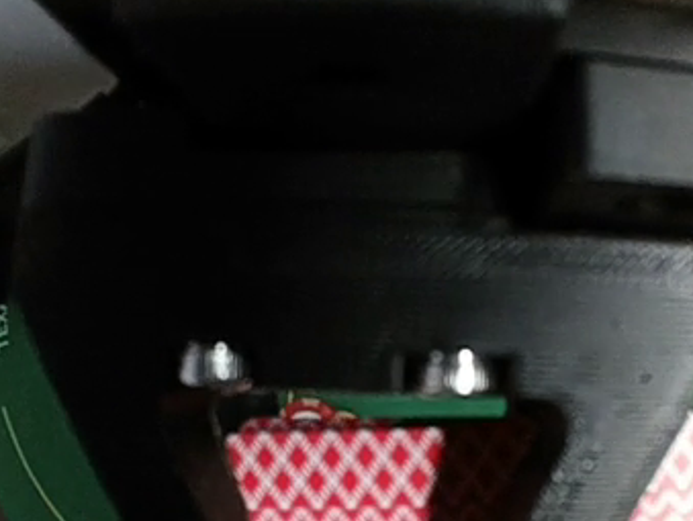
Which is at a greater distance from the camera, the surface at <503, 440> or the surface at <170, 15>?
The surface at <503, 440>
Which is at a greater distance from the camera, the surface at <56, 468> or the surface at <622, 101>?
The surface at <56, 468>
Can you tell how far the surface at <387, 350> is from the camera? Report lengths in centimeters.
About 5.7 cm
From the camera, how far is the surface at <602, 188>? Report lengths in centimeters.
About 4.5 cm
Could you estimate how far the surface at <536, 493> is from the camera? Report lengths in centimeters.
About 5.8 cm
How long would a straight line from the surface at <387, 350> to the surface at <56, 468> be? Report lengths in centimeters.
About 38.2 cm
